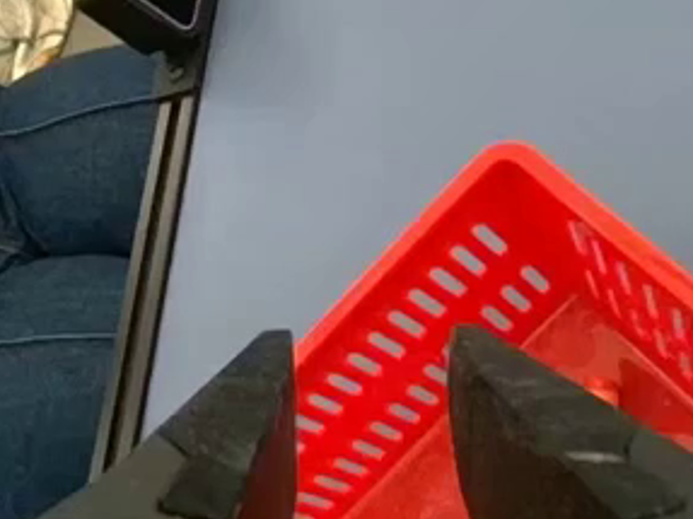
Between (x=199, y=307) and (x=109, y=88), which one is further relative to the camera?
(x=109, y=88)

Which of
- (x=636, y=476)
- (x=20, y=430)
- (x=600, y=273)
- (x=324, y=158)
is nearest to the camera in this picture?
(x=636, y=476)

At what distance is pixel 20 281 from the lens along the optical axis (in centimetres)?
53.2

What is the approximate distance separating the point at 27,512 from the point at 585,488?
0.496 m

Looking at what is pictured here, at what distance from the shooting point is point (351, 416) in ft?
0.663

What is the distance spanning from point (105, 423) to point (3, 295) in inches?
10.93

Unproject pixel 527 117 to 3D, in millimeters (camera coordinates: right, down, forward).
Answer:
(54, -43, 237)

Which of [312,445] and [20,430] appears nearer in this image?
[312,445]

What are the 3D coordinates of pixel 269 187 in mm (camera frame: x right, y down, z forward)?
(-29, -27, 287)

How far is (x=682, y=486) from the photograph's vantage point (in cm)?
6.5

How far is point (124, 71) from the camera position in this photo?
1.857 ft

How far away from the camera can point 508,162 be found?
0.169 meters

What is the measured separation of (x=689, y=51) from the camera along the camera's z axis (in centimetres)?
21.7

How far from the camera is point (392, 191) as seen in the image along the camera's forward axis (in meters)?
0.256

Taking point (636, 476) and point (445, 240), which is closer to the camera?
point (636, 476)

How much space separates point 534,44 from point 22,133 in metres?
0.450

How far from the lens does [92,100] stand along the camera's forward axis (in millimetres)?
563

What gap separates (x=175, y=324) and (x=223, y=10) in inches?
5.48

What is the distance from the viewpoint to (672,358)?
0.583ft

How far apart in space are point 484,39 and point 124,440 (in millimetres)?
188

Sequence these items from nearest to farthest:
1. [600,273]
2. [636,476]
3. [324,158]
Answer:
[636,476], [600,273], [324,158]

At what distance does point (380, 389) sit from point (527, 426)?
4.91 inches

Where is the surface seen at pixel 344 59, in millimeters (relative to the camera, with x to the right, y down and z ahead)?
(-1, -74, 286)
